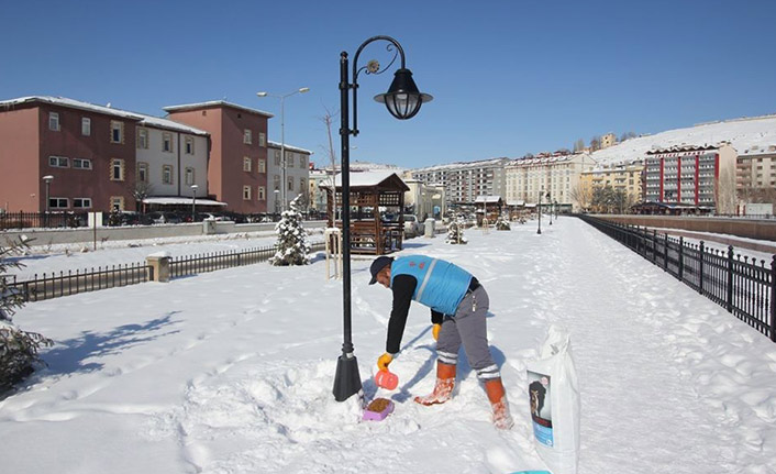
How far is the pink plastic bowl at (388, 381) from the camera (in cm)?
425.8
